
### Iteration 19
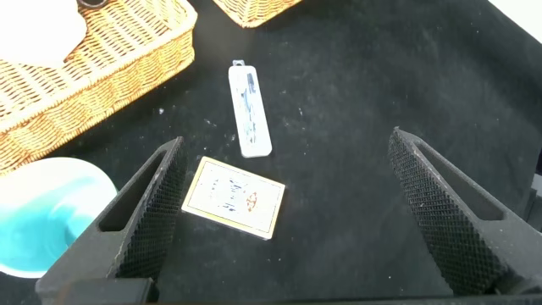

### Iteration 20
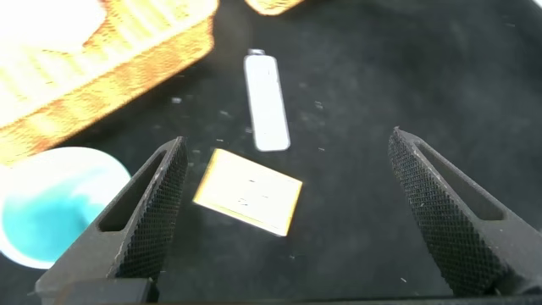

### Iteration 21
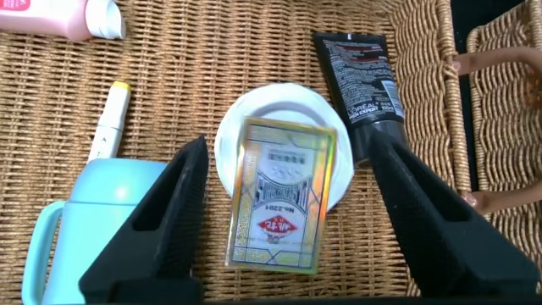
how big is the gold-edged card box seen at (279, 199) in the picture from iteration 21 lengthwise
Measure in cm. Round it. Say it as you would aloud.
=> Ten centimetres
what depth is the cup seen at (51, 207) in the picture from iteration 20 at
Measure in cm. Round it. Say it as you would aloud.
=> Twenty-two centimetres
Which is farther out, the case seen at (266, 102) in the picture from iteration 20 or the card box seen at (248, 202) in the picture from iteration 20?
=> The case
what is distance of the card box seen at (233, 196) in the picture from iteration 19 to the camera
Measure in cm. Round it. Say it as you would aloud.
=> Twenty-nine centimetres
